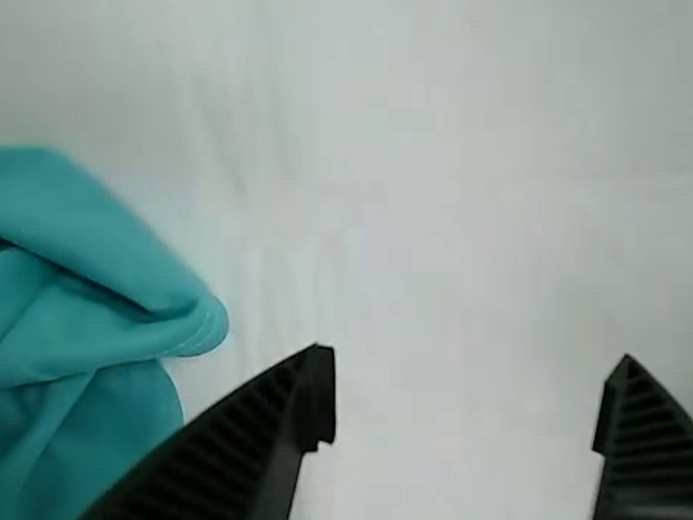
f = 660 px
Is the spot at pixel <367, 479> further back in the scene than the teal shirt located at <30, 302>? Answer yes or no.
Yes
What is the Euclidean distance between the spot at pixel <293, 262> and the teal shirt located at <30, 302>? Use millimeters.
85mm
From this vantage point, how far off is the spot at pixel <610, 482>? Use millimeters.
89mm
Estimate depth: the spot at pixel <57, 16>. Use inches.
9in
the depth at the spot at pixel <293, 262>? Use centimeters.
24cm
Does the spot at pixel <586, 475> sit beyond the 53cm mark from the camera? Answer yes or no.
No
